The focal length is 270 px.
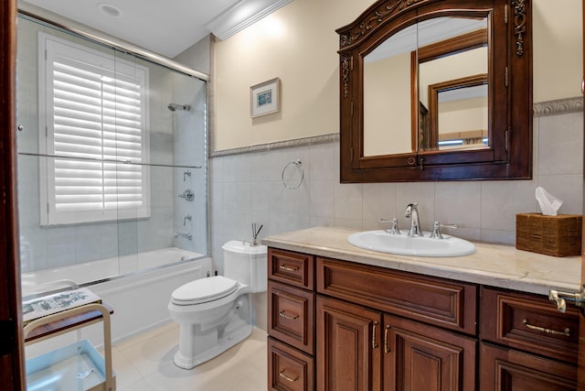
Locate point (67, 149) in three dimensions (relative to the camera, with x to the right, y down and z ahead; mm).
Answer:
(-1967, -399, 2385)

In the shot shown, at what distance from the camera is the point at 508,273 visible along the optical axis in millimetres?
849

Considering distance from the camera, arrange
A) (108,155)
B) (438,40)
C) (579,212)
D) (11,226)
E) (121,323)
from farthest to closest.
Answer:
(108,155) → (121,323) → (438,40) → (579,212) → (11,226)

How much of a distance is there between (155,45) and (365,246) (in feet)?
9.95

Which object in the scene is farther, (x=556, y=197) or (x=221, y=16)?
(x=221, y=16)

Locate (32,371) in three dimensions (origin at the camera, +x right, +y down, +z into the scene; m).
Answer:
(-1.18, 0.80, 1.24)

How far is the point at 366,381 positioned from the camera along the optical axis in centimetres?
110

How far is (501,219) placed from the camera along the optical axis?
1262 millimetres

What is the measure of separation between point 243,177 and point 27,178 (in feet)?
5.67

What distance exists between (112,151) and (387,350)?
2846 millimetres

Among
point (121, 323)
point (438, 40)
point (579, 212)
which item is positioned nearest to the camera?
point (579, 212)

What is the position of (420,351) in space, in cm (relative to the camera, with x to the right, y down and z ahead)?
(46, 56, 98)

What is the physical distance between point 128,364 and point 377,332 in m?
1.67

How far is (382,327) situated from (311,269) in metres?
0.37

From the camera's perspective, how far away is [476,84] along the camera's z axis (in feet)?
4.13

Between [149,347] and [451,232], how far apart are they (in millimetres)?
2143

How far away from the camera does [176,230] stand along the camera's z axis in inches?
115

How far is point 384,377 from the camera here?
1.06m

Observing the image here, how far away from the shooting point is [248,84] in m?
2.33

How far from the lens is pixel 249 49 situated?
2303 mm

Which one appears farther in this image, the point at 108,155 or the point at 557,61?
the point at 108,155

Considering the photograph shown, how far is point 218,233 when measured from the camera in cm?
261

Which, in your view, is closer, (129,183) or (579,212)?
(579,212)
